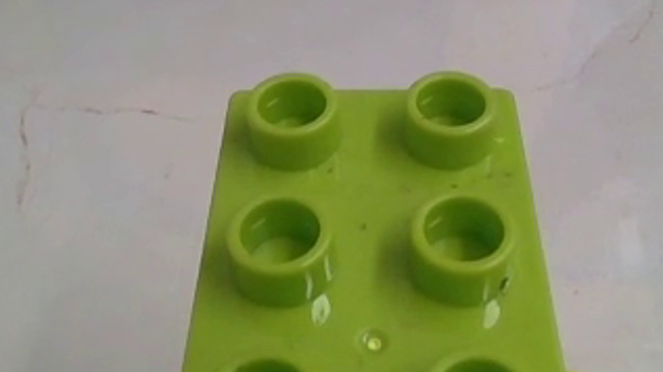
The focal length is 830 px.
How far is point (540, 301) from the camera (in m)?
0.076
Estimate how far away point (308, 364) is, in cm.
6.7
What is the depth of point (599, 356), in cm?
19.0
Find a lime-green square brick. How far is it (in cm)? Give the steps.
Location: (373, 272)
Endpoints: (204, 248), (540, 245)
Apparent size = sqrt((540 - 204)^2 + (248 - 245)^2) = 336 px
Physical size ≈ 3.3 cm
Depth = focal length * physical size / apparent size = 830 * 3.3 / 336 = 8.2 cm
